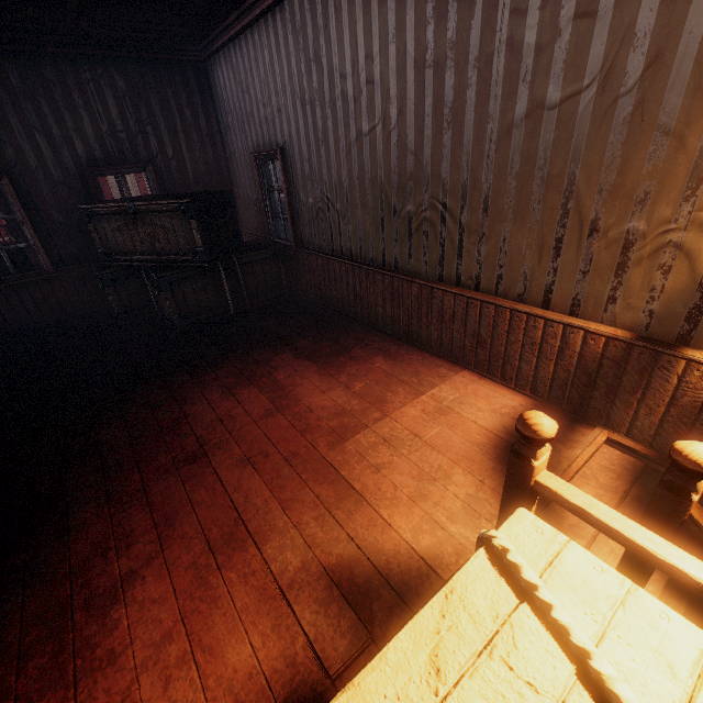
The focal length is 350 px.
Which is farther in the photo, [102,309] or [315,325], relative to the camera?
[102,309]

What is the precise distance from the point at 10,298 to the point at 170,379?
157 inches

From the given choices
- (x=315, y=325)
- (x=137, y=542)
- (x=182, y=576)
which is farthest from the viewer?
(x=315, y=325)

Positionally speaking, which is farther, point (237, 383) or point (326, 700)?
point (237, 383)

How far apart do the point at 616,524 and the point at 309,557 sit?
1.62 metres

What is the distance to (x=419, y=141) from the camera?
3.33 m

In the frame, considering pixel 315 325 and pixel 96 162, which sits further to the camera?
pixel 96 162

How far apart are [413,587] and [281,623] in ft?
2.41

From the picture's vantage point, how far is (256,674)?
5.54 ft

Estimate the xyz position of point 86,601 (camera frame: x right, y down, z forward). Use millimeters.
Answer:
(-1539, 1450, 2039)

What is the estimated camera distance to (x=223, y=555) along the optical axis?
2219 mm

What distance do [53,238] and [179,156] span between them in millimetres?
2569

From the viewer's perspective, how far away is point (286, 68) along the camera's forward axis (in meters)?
4.52

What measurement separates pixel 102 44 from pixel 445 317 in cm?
664

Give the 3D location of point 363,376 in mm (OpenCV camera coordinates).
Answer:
(127, 272, 3865)

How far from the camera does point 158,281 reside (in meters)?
4.95

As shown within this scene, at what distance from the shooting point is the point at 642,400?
8.41ft

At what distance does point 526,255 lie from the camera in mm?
2898

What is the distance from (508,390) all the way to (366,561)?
7.05 ft

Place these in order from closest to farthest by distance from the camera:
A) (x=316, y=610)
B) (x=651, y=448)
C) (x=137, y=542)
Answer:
(x=316, y=610) → (x=137, y=542) → (x=651, y=448)

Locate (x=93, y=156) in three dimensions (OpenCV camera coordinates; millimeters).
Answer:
(-4245, -3213, 5793)

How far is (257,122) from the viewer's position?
5.55 m

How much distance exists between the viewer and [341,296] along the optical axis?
5336 millimetres
